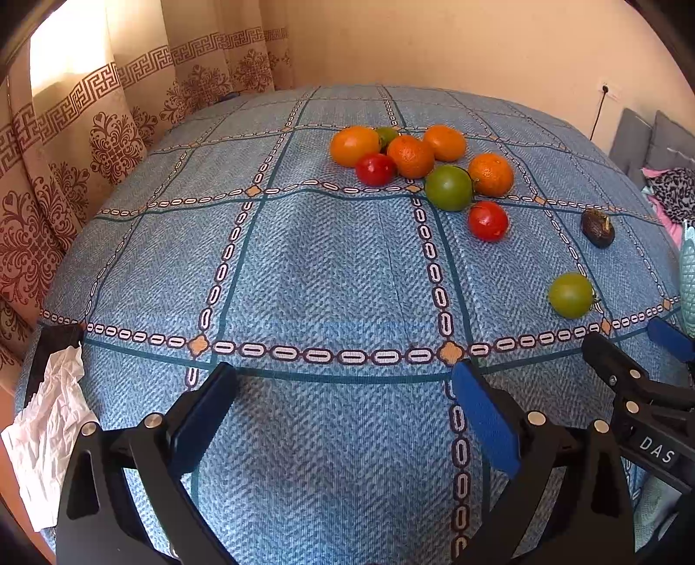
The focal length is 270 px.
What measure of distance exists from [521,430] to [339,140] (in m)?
0.220

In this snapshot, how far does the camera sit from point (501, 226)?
0.482 feet

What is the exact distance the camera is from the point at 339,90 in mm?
385

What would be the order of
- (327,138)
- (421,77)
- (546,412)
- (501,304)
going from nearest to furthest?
1. (546,412)
2. (501,304)
3. (327,138)
4. (421,77)

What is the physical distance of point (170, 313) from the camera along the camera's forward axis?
134 mm

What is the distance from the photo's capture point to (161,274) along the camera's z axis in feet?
0.503

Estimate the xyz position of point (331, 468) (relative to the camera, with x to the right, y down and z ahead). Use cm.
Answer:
(-0.5, 7.5, 9.2)

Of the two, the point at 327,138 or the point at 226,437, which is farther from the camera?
the point at 327,138

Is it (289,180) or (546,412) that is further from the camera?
(289,180)

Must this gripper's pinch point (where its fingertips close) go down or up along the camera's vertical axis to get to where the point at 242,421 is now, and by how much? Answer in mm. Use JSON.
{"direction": "down", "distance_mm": 24}

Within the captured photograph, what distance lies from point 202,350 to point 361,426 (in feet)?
0.284

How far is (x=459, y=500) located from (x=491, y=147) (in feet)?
1.061

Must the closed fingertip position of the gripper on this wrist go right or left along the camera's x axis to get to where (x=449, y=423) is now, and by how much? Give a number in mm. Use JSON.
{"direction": "right", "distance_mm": 46}

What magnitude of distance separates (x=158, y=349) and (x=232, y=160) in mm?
205

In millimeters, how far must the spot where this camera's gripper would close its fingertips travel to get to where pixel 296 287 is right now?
45

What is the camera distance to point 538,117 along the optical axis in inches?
13.01

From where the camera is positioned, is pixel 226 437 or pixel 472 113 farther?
pixel 472 113

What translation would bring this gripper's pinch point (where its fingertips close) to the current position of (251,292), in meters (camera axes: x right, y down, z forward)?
(-0.051, -0.032, 0.010)

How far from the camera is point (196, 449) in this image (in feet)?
0.215

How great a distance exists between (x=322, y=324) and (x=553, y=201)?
236 millimetres

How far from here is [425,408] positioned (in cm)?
10.6

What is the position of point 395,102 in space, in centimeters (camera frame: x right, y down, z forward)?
(7.5, -27.3, 32.3)

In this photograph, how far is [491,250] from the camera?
0.510 feet

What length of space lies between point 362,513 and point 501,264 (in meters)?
0.156

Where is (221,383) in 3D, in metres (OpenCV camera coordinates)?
(-0.049, 0.038, 0.093)

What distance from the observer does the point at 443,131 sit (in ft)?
0.669

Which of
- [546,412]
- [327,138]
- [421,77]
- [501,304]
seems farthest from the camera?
[421,77]
